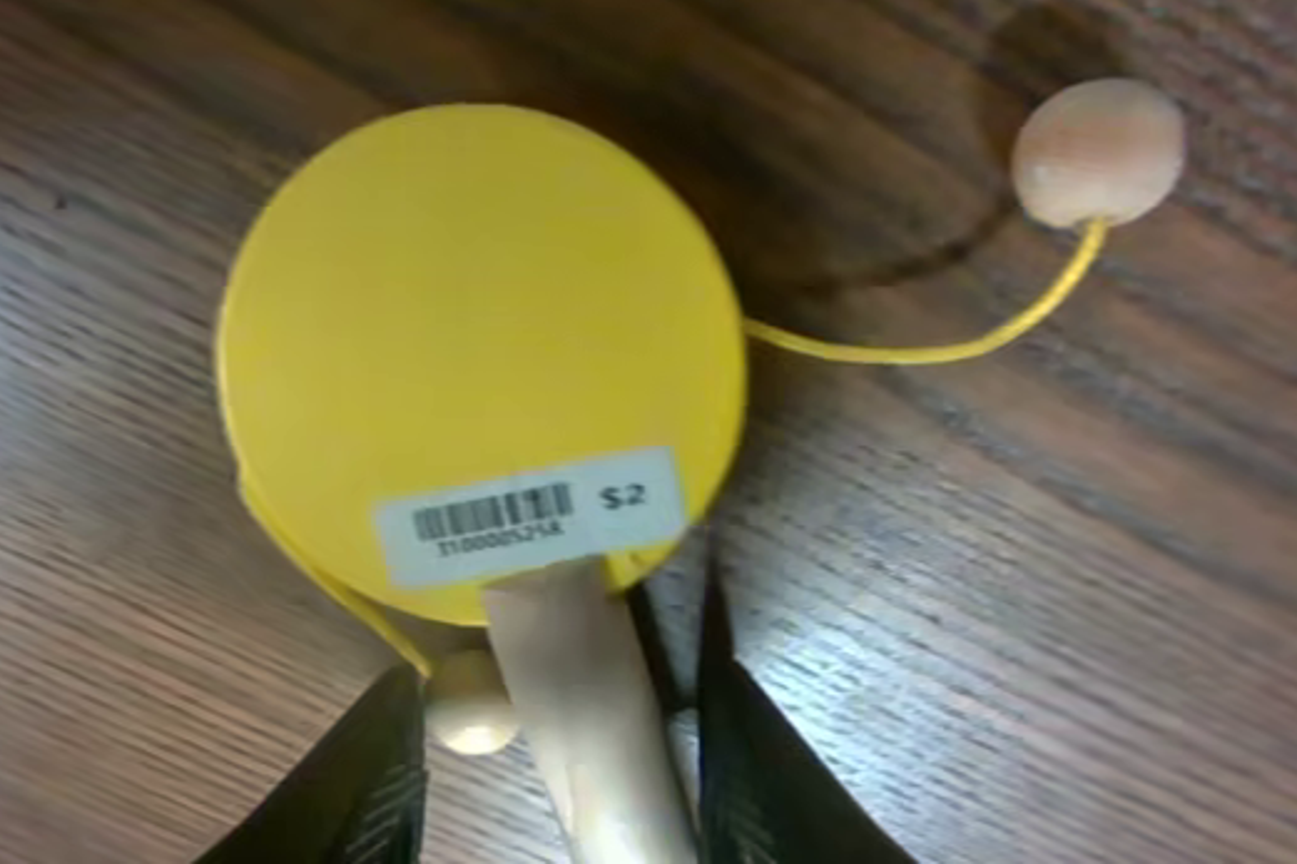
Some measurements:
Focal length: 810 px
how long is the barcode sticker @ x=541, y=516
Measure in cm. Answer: 2.8 cm
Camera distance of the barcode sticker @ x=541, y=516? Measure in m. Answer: 0.076 m
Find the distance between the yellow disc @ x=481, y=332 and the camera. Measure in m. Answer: 0.072 m
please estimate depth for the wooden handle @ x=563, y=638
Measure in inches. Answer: 3.1 in
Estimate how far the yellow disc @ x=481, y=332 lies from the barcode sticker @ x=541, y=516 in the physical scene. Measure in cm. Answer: 1.8 cm
